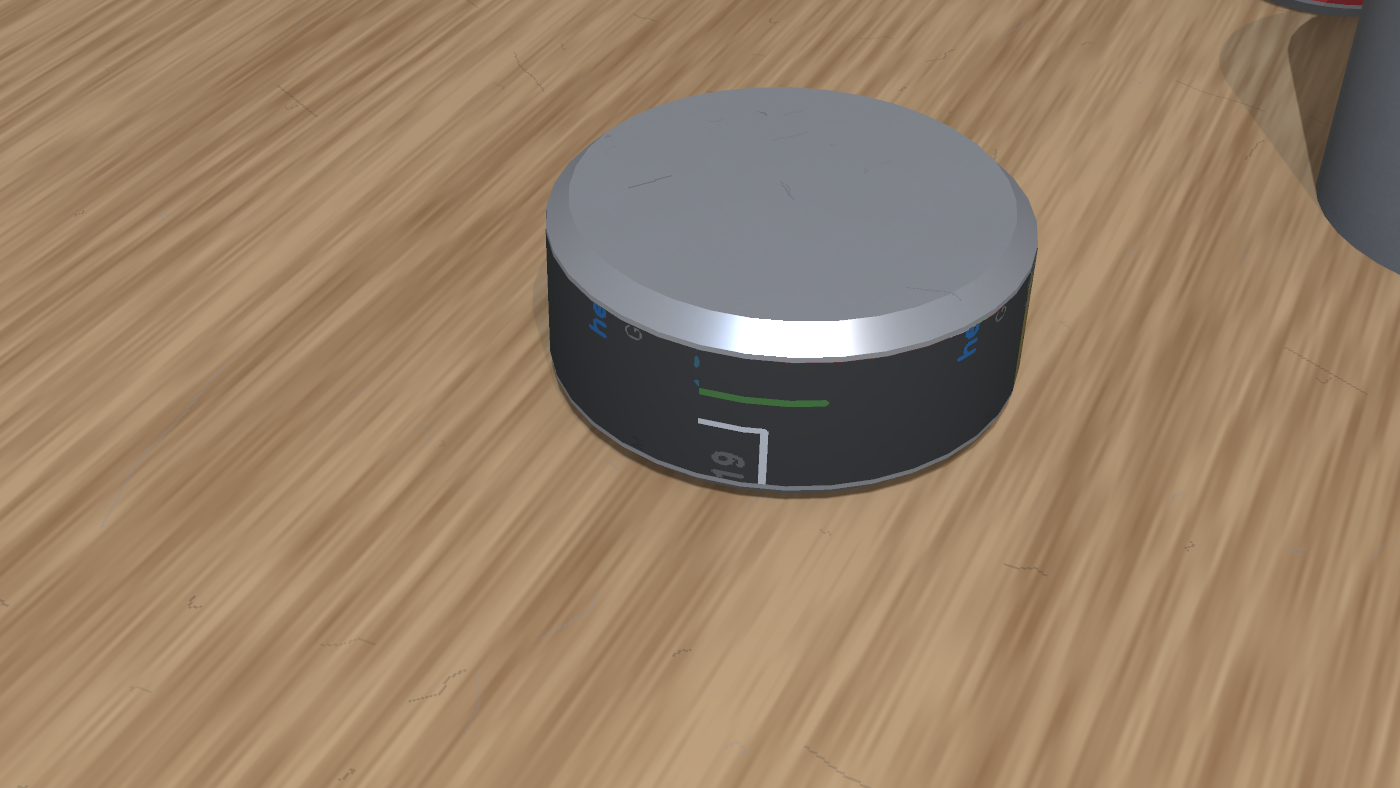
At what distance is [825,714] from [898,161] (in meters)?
0.11

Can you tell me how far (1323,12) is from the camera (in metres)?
0.45

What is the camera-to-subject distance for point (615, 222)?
30.6 centimetres

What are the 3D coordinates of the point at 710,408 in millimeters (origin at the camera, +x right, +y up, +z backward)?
(2, -2, -292)

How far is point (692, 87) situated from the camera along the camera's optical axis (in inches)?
16.46

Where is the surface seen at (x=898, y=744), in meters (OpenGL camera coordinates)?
(0.028, -0.050, -0.262)

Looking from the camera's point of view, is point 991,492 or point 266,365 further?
point 266,365

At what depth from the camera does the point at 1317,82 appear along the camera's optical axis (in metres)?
0.43

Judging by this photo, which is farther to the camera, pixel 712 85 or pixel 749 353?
pixel 712 85

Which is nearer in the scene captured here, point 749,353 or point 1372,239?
point 749,353

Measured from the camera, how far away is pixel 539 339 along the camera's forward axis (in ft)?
1.11

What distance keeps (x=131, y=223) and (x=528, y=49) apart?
10.8cm

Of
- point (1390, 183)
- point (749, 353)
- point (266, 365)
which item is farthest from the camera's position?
point (1390, 183)

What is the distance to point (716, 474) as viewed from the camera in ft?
0.98

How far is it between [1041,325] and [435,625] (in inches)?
5.25

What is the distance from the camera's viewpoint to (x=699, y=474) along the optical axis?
0.988ft

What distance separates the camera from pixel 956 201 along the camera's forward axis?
1.028 feet

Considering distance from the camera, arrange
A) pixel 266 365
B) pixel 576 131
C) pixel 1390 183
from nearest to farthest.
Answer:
pixel 266 365
pixel 1390 183
pixel 576 131

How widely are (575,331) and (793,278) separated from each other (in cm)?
3.9

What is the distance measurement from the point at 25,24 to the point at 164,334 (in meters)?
0.14

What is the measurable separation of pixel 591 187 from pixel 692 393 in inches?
1.80

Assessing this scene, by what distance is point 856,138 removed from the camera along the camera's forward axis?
0.33m

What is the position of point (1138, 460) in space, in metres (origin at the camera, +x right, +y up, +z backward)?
(0.075, -0.011, -0.314)
